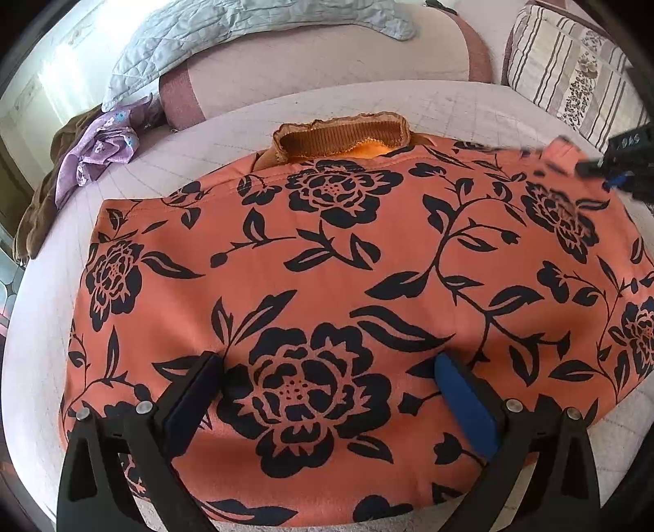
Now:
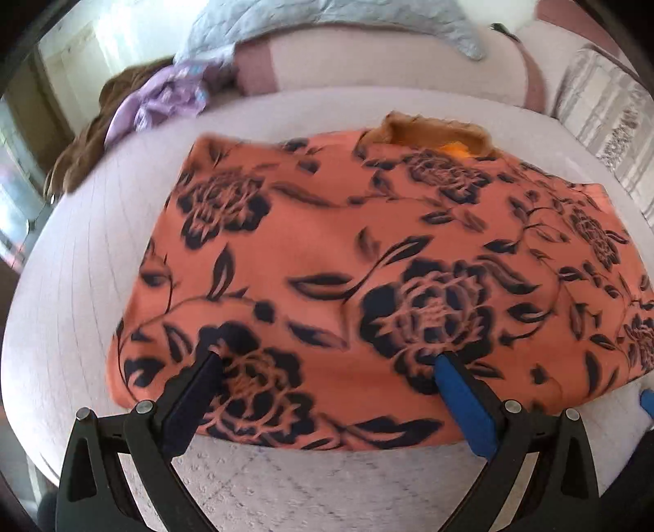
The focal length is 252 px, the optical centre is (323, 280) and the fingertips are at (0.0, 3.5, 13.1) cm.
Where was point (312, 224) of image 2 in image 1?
[171, 301]
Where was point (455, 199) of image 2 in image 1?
[341, 223]
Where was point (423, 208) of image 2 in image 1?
[294, 248]
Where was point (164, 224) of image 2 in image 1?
[80, 304]
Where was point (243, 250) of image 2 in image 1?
[123, 334]
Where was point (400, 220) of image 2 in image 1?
[262, 274]
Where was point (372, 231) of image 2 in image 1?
[225, 303]
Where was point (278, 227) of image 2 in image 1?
[147, 307]
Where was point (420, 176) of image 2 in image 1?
[301, 202]
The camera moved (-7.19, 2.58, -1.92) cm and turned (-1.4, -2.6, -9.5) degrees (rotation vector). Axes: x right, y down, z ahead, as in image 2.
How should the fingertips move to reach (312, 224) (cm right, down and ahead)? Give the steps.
Same point in image 1: (171, 301)
Lens distortion: too large to triangulate
Estimated depth: about 14.0 cm
Right of the camera = (x - centre x) * depth / focal length = (312 - 323) * 14.0 / 252 = -0.6 cm
Down from the camera = (y - centre y) * depth / focal length = (224 - 280) * 14.0 / 252 = -3.1 cm
Offset = (right, down, depth) - fingertips = (-0.6, -3.1, 14.0) - (0.0, 3.5, 13.1) = (-0.6, -6.6, 0.9) cm
Is that point where the fingertips would close? no
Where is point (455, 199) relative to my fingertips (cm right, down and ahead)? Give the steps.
Same point in image 1: (341, 223)
Lens distortion: too large to triangulate
Estimated depth: about 15.3 cm
Right of the camera: about 9.3 cm
Down from the camera: about -5.7 cm
Offset = (right, down, depth) - fingertips = (9.3, -5.7, 15.3) - (0.0, 3.5, 13.1) = (9.3, -9.2, 2.2) cm
Is that point where the fingertips would close? no
